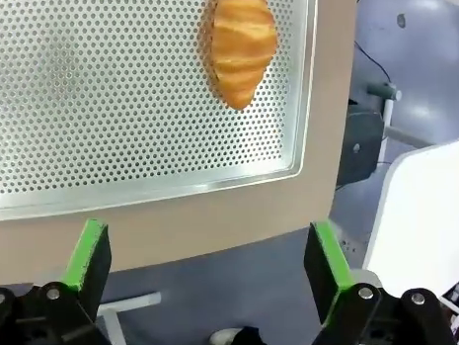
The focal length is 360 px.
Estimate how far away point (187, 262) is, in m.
1.579
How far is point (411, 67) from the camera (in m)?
1.879
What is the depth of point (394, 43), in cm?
176.6
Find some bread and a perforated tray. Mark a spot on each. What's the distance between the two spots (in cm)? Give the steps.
Bread: at (243, 47), depth: about 34.1 cm
Perforated tray: at (85, 107), depth: about 33.8 cm
Gap in the image plane: about 16.6 cm
Depth gap = 34.1 - 33.8 = 0.3 cm
Total distance = sqrt(gap in the image plane^2 + depth gap^2) = sqrt(16.6^2 + 0.3^2) = 16.6 cm
